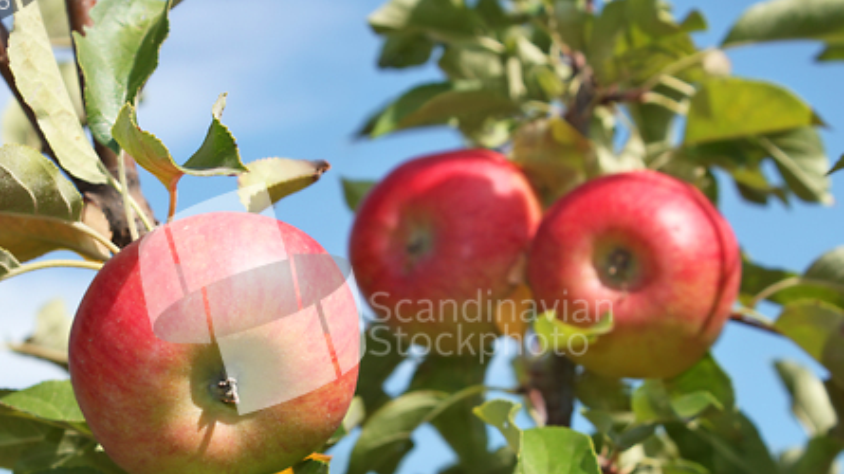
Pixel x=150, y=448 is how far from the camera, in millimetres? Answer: Approx. 320 millimetres.
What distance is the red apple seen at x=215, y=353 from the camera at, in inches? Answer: Approx. 12.7 inches.
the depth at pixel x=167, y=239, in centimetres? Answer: Approx. 32.2 centimetres.
